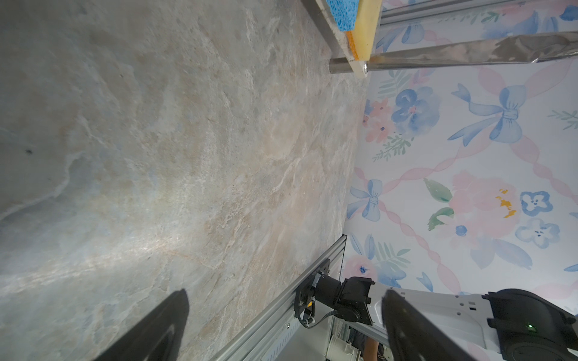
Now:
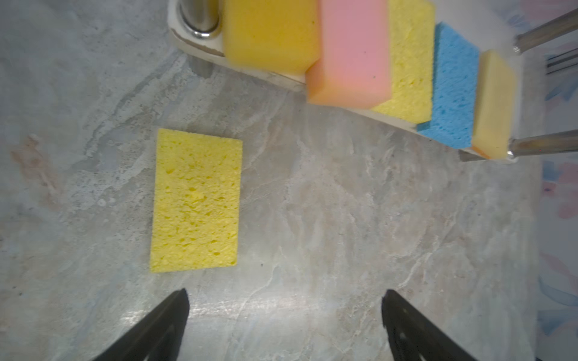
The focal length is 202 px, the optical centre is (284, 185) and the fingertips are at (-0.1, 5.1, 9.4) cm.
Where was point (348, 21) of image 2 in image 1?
out of view
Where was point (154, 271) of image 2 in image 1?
out of view
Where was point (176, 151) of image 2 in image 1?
out of view
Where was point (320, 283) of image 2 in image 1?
[180, 189]
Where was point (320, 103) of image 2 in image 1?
out of view
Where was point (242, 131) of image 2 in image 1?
out of view
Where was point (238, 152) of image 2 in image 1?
out of view
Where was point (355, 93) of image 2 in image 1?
out of view
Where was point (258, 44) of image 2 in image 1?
out of view
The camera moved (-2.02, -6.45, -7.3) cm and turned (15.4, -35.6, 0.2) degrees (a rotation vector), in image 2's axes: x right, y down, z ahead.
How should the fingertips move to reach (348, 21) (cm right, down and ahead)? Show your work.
Same point in image 1: out of view, so can't triangulate
Estimated depth ~ 16.0 cm
Right of the camera ~ 5.1 cm
Down from the camera ~ -12.1 cm
From the fingertips = (right, down, depth) - fingertips = (5.1, -12.1, 16.0) - (-0.1, 5.1, 9.4) = (5.2, -17.2, 6.6) cm
Would closing now pinch that exact spot? no
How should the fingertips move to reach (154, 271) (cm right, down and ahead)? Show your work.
Same point in image 1: out of view, so can't triangulate
Estimated depth ~ 17.9 cm
Right of the camera ~ -11.5 cm
Down from the camera ~ 7.1 cm
From the fingertips = (right, down, depth) - fingertips = (-11.5, 7.1, 17.9) - (-0.1, 5.1, 9.4) = (-11.4, 2.0, 8.5) cm
Would closing now pinch that exact spot? no
